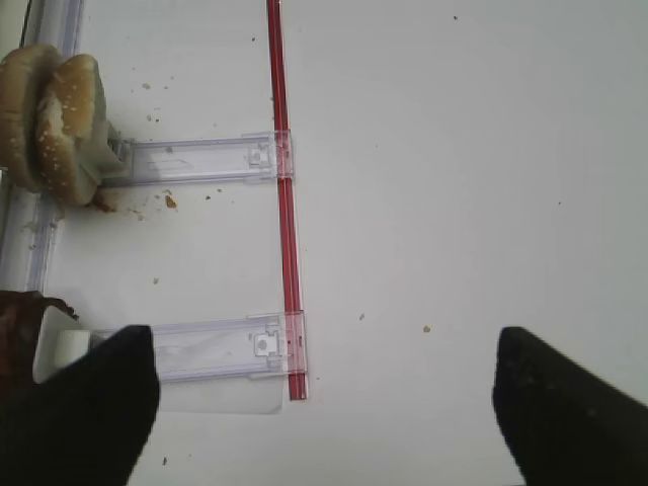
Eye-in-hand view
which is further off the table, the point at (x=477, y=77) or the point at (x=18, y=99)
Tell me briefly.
The point at (x=18, y=99) is higher.
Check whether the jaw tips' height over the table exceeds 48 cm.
No
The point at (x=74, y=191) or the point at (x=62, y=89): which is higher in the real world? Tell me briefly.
It's the point at (x=62, y=89).
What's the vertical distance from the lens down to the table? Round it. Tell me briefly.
The camera is at 32 cm.
